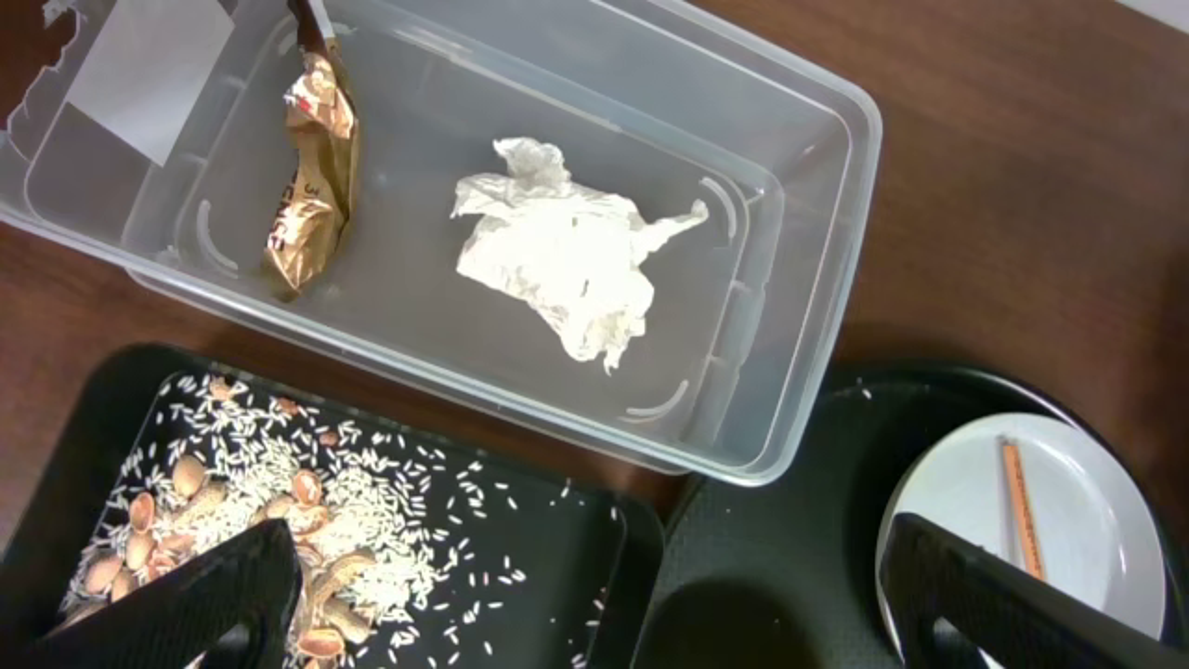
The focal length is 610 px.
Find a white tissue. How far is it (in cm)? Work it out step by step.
Position in the image: (563, 240)
Edge pixels: (460, 183), (653, 288)
Apparent size = sqrt((653 - 460)^2 + (288 - 183)^2) = 220 px
Real size ≈ 11.1 cm
Distance from the camera = focal length * real size / apparent size = 610 * 11.1 / 220 = 30.8 cm
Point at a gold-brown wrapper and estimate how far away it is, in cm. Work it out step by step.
Position in the image: (311, 223)
Edge pixels: (303, 287), (330, 41)
Apparent size = sqrt((330 - 303)^2 + (287 - 41)^2) = 247 px
Real size ≈ 12.7 cm
Distance from the camera = focal length * real size / apparent size = 610 * 12.7 / 247 = 31.4 cm
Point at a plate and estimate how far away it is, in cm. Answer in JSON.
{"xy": [1091, 517], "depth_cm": 37.8}
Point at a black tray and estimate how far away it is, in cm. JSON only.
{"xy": [580, 537], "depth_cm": 32.8}
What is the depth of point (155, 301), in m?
0.307
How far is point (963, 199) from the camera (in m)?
0.404
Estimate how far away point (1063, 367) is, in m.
0.400
